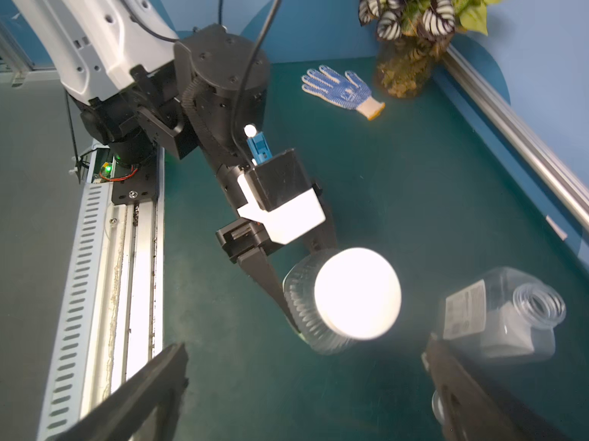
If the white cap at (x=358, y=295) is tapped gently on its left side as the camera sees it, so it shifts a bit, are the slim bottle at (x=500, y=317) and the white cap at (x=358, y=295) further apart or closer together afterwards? closer together
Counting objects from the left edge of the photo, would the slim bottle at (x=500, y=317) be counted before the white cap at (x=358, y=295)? no
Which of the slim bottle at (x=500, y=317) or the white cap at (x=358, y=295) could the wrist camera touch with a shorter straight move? the white cap
